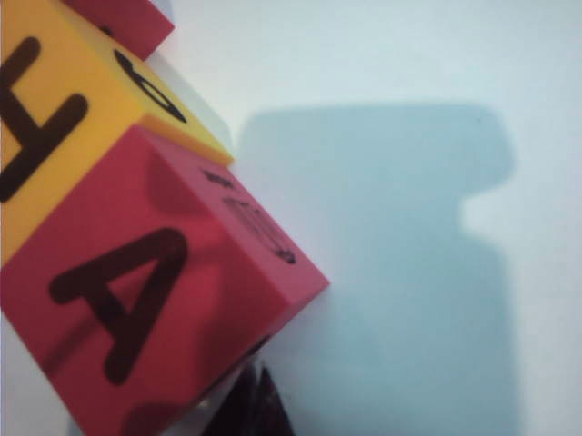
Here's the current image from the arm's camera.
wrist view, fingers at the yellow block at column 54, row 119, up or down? up
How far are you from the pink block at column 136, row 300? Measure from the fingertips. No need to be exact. ~3 cm
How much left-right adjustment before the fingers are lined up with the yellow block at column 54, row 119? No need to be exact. left: 4 cm
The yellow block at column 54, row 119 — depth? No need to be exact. ~9 cm
